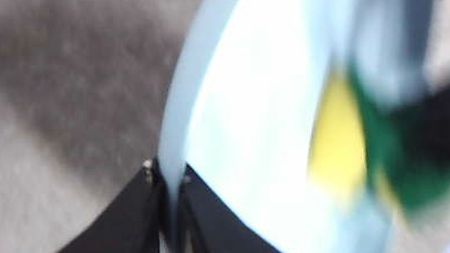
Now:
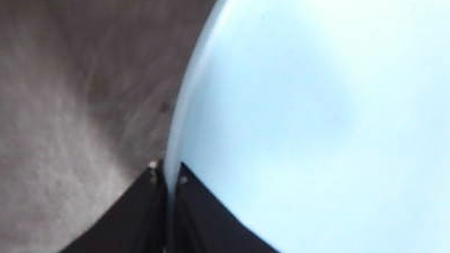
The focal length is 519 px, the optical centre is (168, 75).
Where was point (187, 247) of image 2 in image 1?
on the gripper
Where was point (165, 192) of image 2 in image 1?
on the gripper
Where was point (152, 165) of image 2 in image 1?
on the gripper
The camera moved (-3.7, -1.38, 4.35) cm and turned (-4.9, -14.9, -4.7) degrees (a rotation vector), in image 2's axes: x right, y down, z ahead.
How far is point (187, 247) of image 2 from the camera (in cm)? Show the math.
In image 1: it moves with the camera, so can't triangulate
Estimated depth ≈ 9.9 cm
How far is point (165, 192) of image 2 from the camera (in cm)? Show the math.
In image 1: it moves with the camera, so can't triangulate
Estimated depth ≈ 11.5 cm
